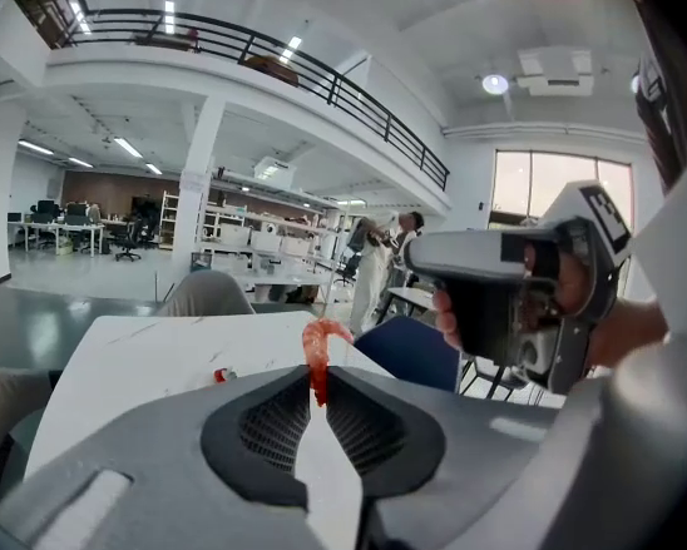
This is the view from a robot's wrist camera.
please estimate depth for the surface at [433, 166]
A. 14.25m
B. 7.84m
C. 4.32m
D. 25.88m
Answer:
C. 4.32m
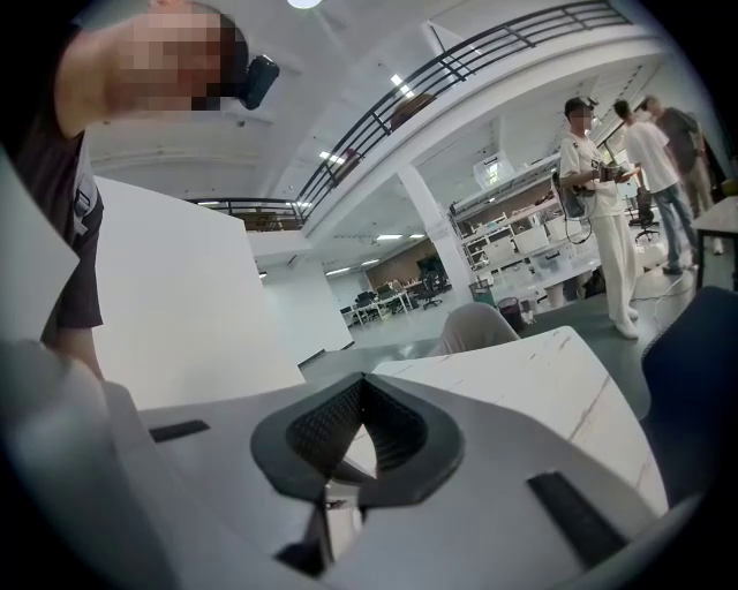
please estimate depth for the surface at [258, 316]
A. 1.14m
B. 2.44m
C. 1.67m
D. 3.58m
Answer:
A. 1.14m
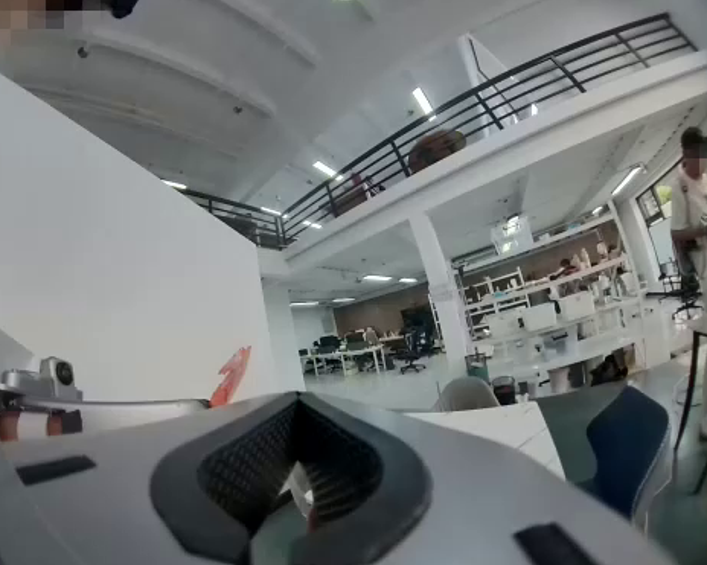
please estimate depth for the surface at [453, 320]
A. 4.63m
B. 2.54m
C. 15.33m
D. 8.43m
Answer:
B. 2.54m
